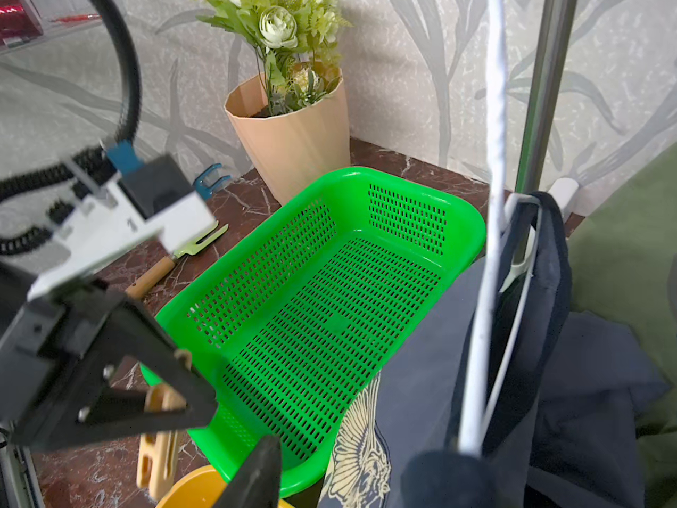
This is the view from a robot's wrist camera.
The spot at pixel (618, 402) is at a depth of 0.290m.
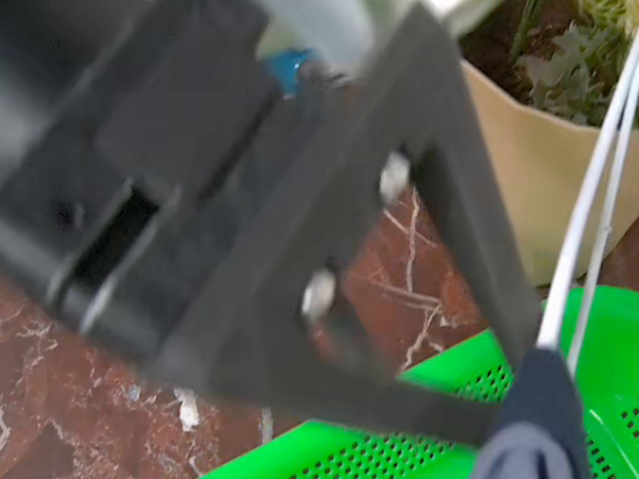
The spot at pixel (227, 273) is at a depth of 0.091m.
